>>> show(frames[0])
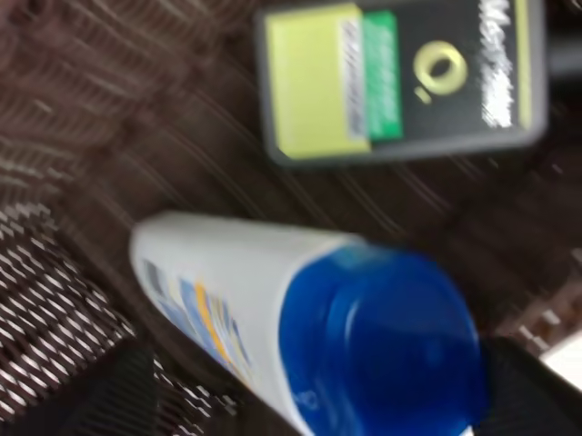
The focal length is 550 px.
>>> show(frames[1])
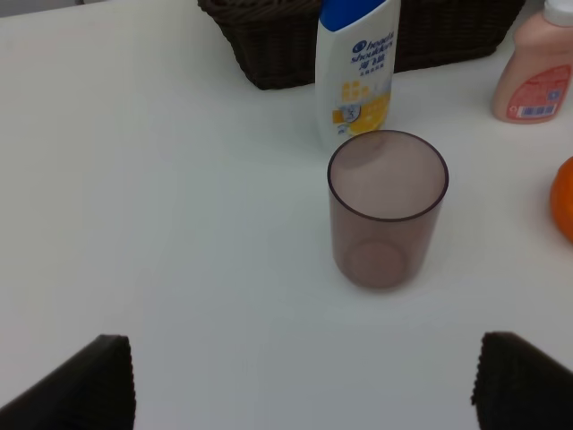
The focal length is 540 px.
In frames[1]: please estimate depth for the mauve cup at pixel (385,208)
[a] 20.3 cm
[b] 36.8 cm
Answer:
b
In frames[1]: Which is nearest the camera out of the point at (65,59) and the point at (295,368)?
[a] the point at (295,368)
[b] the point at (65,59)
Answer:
a
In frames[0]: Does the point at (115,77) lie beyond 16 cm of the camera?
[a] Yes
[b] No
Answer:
a
